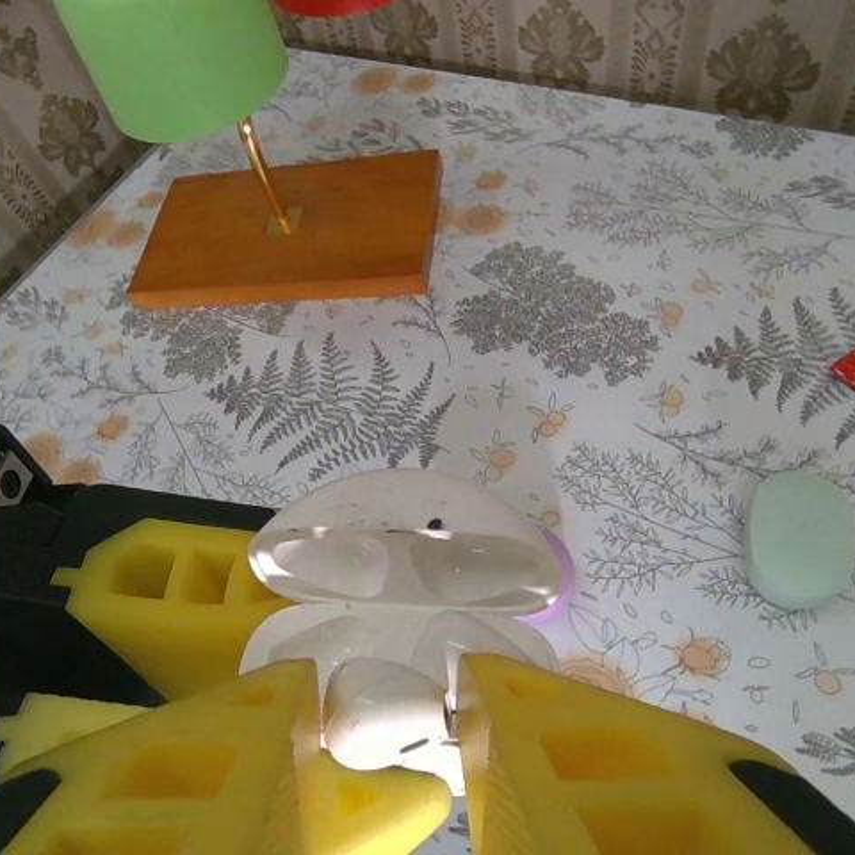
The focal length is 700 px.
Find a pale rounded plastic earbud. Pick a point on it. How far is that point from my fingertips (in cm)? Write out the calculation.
Where the fingertips would meet: pixel (389, 691), depth ≈ 9.3 cm
Pale rounded plastic earbud: pixel (385, 711), depth ≈ 9.2 cm
Ahead = object depth − fingertip depth = 9.2 − 9.3 = -0.1 cm
Right of the fingertips ≈ -0.1 cm
Down from the fingertips ≈ 0.2 cm
Straight-line distance = √(ahead² + right² + down²) = √((-0.1)² + (-0.1)² + 0.2²) = 0.2 cm
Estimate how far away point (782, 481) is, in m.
0.307
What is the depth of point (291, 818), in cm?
7.2
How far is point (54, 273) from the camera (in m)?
0.548
